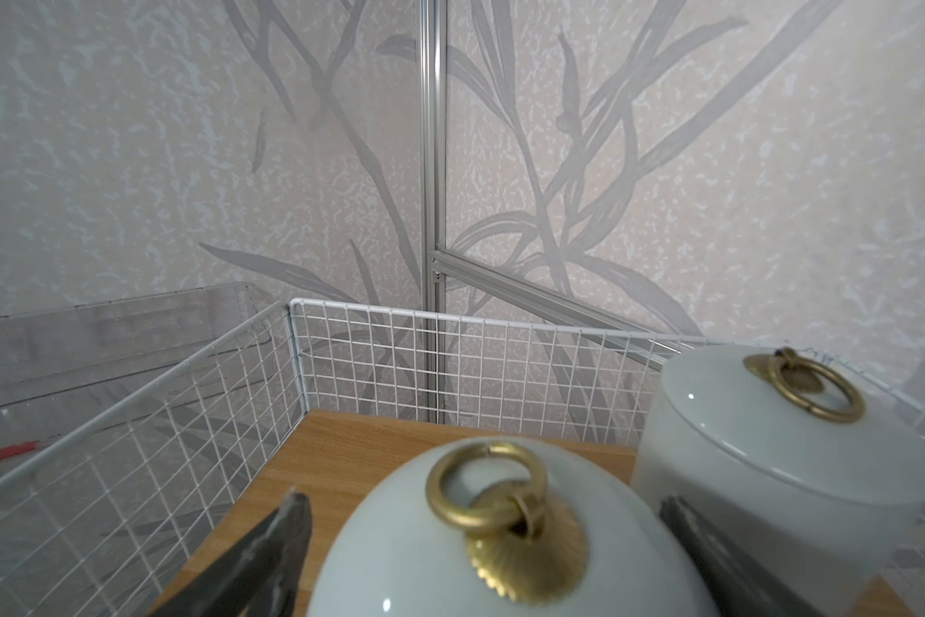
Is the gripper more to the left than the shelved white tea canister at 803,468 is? Yep
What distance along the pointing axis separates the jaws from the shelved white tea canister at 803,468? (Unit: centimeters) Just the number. 0.5
